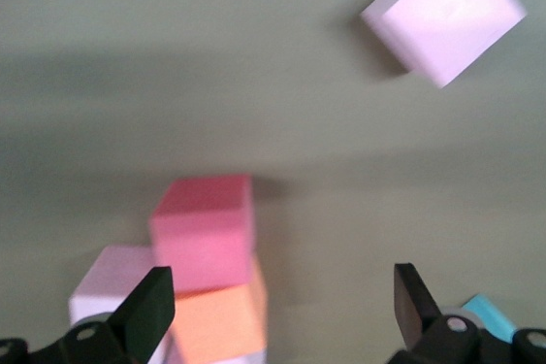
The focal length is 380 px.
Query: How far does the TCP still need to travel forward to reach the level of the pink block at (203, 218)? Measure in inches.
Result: Around 3.0 in forward.
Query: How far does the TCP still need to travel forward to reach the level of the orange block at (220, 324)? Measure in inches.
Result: Around 3.6 in forward.
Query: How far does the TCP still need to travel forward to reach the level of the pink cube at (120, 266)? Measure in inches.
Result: Around 4.7 in forward.
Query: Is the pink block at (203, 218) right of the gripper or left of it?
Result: It's left for the pink block at (203, 218).
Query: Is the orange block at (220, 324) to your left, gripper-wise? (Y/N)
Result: Y
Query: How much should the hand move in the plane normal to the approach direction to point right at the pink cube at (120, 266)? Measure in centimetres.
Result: To line the gripper up with the pink cube at (120, 266) in its own frame, it should move 13.4 cm left and 5.8 cm down.
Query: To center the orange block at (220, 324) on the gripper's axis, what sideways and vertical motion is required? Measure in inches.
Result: Move the gripper 2.0 in left and 3.4 in down.
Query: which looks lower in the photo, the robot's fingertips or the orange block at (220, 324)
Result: In the photo, the orange block at (220, 324) appears lower than the robot's fingertips.
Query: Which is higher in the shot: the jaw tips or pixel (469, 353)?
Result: The jaw tips are higher in the shot.
